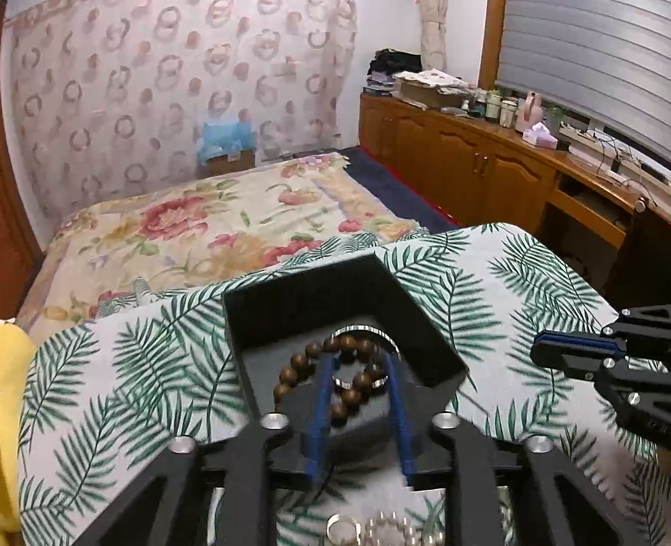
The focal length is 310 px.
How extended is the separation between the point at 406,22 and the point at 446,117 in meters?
1.10

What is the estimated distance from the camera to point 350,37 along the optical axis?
166.3cm

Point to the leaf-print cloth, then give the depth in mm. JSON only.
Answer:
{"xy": [511, 286], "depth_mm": 308}

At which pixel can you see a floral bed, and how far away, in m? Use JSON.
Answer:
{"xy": [186, 225], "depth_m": 0.947}

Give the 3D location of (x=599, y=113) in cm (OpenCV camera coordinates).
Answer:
(130.2, -84.3, 96.3)

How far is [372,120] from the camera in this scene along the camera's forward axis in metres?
1.99

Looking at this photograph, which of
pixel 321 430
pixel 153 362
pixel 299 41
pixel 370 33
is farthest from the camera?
pixel 370 33

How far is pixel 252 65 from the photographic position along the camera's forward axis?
5.165ft

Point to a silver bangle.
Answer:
[361, 329]

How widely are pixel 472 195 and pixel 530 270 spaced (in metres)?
1.23

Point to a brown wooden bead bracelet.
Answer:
[300,361]

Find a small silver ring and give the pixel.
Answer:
[340, 528]

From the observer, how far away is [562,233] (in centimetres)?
127.6

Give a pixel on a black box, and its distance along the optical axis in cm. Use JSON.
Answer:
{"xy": [311, 286], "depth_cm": 24.2}

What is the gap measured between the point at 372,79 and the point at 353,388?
225.2cm

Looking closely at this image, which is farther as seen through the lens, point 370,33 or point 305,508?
point 370,33

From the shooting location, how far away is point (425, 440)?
0.07m

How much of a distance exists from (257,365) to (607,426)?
315 mm

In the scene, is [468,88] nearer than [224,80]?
Yes

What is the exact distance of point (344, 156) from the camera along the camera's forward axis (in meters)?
1.40

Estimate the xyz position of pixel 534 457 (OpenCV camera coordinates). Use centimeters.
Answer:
(4.8, 4.6, 5.4)

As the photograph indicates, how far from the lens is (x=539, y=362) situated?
14.6cm

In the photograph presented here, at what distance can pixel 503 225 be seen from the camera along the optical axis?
41.1 cm
